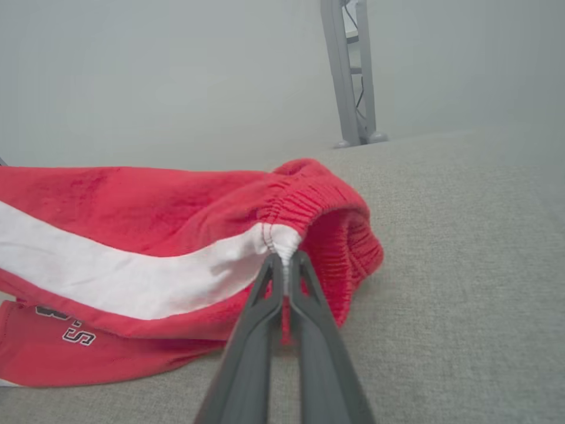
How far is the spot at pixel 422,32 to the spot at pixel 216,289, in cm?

54.9 centimetres

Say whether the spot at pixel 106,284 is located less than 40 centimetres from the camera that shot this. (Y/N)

Y

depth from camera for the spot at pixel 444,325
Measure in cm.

14.3 centimetres

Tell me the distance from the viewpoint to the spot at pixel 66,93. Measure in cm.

67.3 centimetres

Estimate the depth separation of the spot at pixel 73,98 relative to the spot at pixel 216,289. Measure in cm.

53.8 centimetres

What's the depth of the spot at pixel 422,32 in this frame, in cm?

48.1 centimetres

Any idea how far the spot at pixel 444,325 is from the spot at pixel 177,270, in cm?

13.7 centimetres

